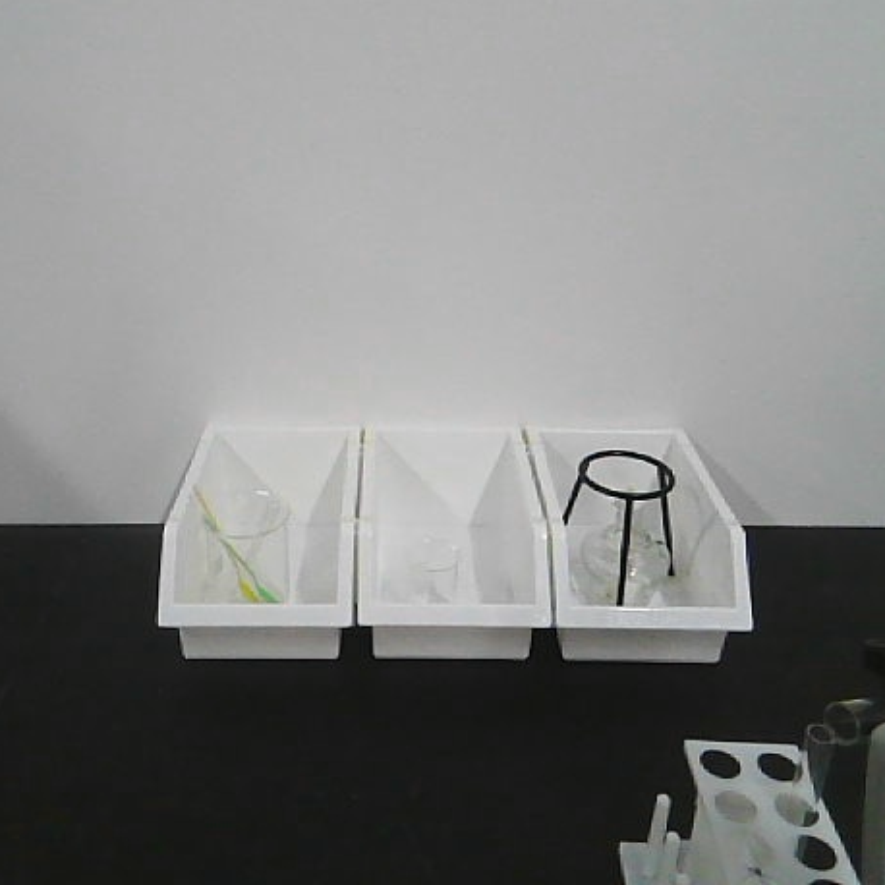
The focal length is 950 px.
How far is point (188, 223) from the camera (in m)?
0.85
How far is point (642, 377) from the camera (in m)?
0.91
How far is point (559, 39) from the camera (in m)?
0.79
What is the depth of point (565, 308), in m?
0.88
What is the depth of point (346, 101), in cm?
81.2
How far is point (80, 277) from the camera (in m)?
0.88
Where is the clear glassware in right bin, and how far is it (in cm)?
(621, 557), 85.5 cm
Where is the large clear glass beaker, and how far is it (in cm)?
(244, 532), 96.0 cm
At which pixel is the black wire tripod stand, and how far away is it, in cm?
(582, 480), 92.7 cm
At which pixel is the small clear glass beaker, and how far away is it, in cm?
(431, 559), 90.4 cm
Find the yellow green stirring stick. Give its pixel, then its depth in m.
(252, 586), 0.866 m
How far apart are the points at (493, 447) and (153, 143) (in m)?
0.42
